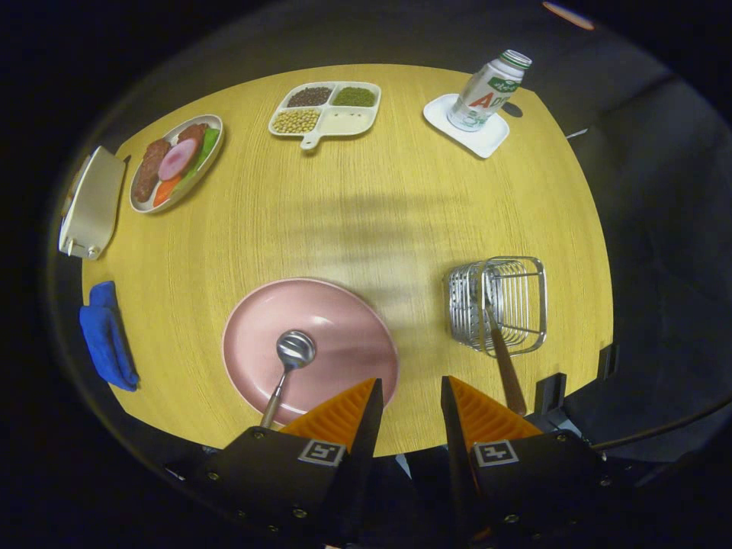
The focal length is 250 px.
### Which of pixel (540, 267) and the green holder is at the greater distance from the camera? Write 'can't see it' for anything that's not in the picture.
can't see it

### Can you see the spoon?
yep

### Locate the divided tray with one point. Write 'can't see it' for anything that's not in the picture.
(326, 108)

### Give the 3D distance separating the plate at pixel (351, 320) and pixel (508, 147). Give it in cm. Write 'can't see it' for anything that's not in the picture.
41.9cm

